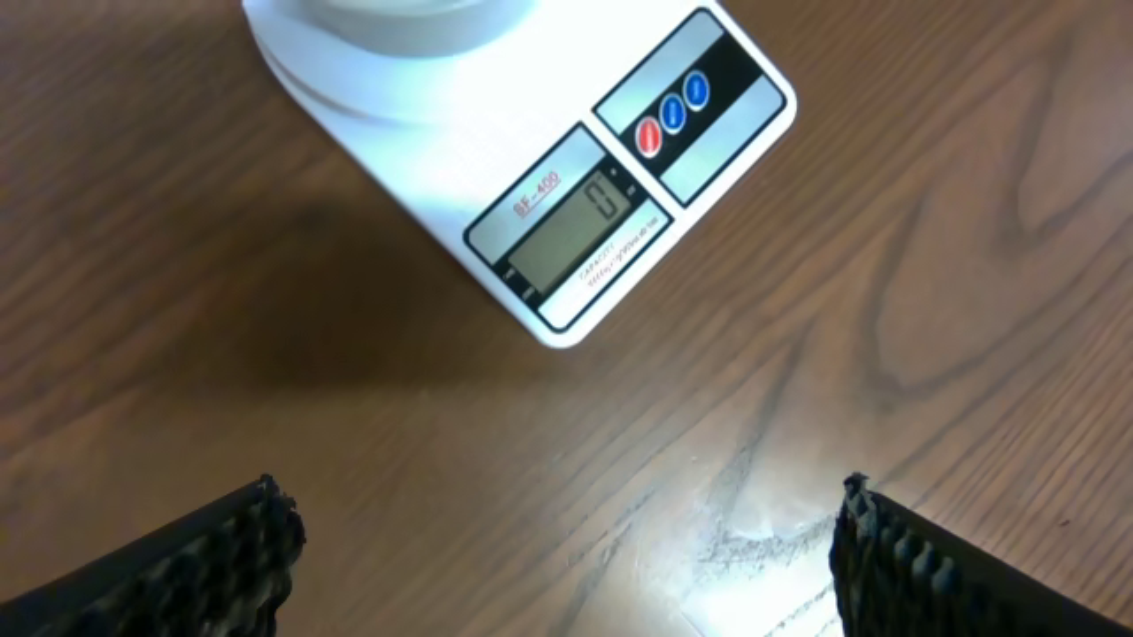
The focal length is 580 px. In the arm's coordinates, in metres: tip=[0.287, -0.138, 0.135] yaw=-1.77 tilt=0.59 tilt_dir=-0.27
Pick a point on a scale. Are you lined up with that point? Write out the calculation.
Scale: pixel (556, 138)
Where the gripper would land: (550, 447)
Gap right in the image ≈ 0.000 m
Gap up in the image ≈ 0.121 m
Image right, in the arm's axes = (cos(yaw), sin(yaw)) = (cos(-1.77), sin(-1.77)) = (-0.198, -0.980)
Image up, in the arm's axes = (-sin(yaw), cos(yaw)) = (0.980, -0.198)
Move = gap right * image right + gap up * image up = 0.000 * (-0.198, -0.980) + 0.121 * (0.980, -0.198) = (0.119, -0.024) m
Target = tip + move = (0.287, -0.138) + (0.119, -0.024) = (0.406, -0.162) m
Distance to move = sqrt(0.119^2 + (-0.024)^2) = 0.121 m
Lined up (within 0.02 m)? 0.121 >= 0.02, so no
